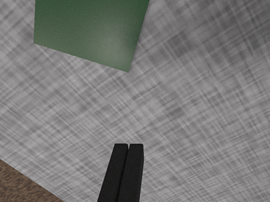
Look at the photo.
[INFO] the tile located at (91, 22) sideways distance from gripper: 2 in left
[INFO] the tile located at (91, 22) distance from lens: 8 in
